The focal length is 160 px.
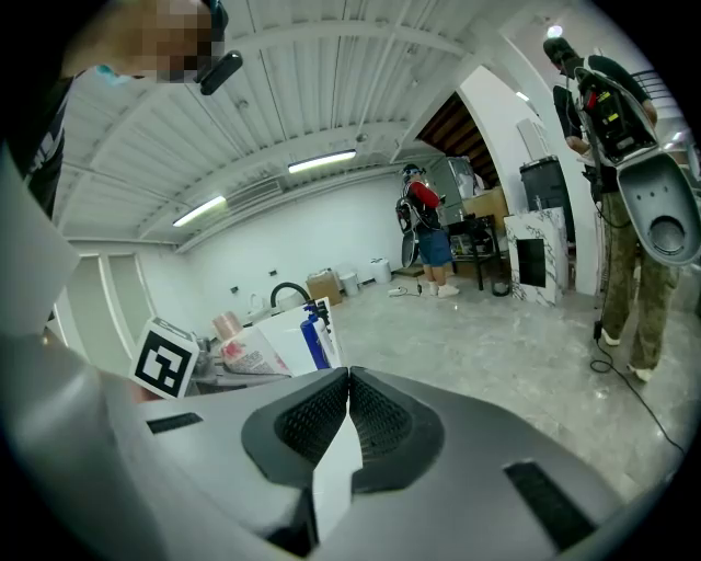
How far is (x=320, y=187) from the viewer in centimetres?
341.5

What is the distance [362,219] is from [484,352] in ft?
12.19

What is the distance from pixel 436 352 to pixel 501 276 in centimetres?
149.7

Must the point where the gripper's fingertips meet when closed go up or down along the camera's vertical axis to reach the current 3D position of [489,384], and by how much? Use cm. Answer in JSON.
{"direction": "down", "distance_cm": 52.6}

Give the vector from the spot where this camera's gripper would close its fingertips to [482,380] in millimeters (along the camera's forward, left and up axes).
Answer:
(620, -768, -522)

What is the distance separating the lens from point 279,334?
3.340 feet

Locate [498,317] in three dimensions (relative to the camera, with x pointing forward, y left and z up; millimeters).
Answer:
(1150, -1291, -309)

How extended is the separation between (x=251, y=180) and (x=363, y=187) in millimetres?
2593

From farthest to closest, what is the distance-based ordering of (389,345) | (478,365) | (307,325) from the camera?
(389,345) > (478,365) > (307,325)

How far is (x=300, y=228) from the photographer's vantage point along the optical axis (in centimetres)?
370.0

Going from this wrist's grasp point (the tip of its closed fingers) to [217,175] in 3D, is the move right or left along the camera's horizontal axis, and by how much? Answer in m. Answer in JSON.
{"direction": "left", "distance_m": 2.114}

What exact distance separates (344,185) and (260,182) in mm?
2015

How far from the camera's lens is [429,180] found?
4069 millimetres

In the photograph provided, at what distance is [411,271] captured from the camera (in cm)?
342.3

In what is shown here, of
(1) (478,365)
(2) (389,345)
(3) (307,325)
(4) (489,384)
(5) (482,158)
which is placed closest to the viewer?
(3) (307,325)

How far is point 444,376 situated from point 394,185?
450.6cm

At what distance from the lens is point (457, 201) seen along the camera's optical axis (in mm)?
2395

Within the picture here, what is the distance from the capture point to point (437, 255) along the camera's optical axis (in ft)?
5.78

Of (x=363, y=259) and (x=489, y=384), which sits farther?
(x=363, y=259)

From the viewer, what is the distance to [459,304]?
1.64 meters

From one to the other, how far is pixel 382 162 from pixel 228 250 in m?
4.45

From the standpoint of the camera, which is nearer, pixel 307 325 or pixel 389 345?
pixel 307 325

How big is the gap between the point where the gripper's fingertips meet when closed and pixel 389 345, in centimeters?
147.1

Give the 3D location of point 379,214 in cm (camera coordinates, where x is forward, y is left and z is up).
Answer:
(401.5, -71.4, 173.2)

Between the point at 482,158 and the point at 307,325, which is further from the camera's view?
the point at 482,158

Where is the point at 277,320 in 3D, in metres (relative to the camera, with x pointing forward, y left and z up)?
(1.305, 0.622, -0.325)

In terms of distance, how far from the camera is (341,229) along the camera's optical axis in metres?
3.88
